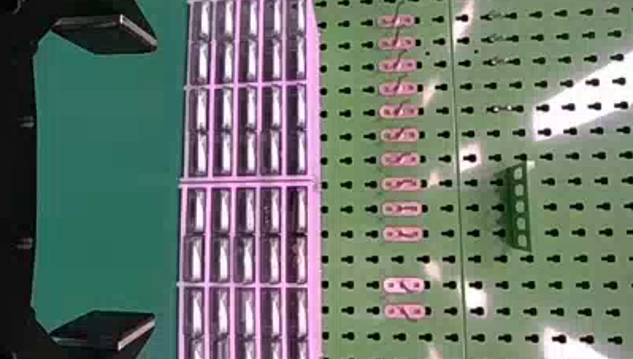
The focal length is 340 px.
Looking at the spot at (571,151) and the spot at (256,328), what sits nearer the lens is the spot at (256,328).
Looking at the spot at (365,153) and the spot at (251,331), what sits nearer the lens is the spot at (251,331).
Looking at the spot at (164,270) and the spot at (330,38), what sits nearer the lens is the spot at (164,270).
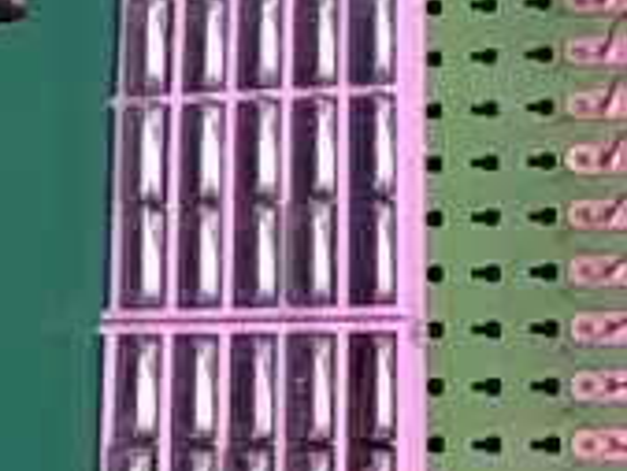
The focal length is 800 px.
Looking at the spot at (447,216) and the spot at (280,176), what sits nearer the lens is the spot at (280,176).
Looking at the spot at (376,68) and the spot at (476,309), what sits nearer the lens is the spot at (376,68).
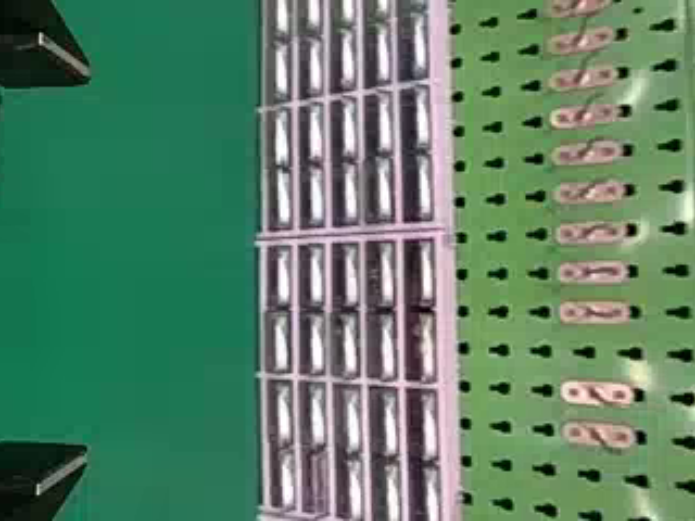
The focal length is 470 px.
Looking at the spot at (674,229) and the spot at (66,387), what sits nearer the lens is the spot at (66,387).
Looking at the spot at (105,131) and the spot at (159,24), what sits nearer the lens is the spot at (105,131).
